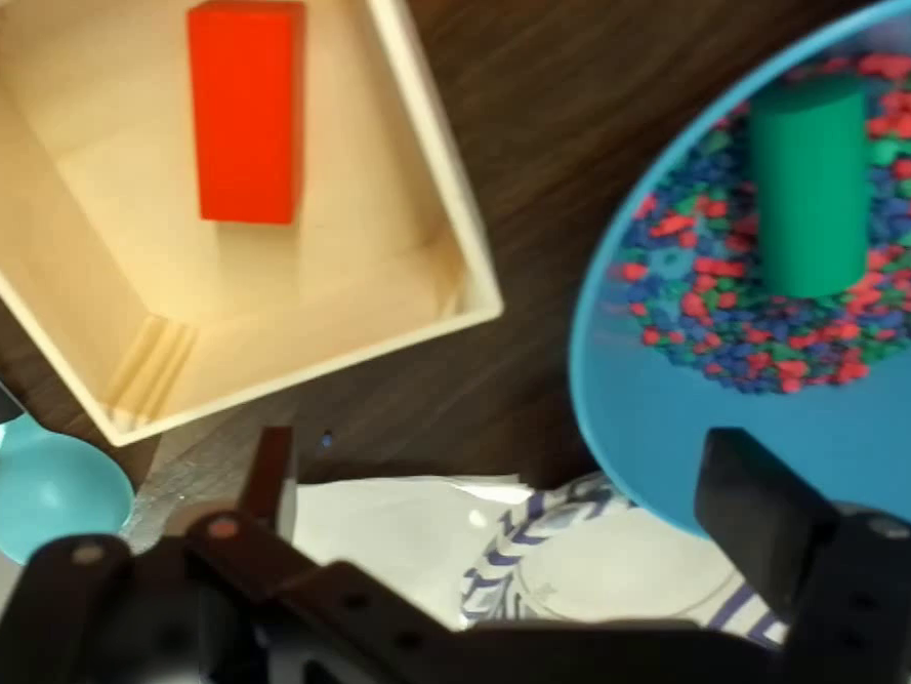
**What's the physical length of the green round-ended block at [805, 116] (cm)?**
~6.3 cm

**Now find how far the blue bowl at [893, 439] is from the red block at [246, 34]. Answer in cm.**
~25.2 cm

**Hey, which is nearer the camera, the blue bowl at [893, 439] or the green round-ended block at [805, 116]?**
The green round-ended block

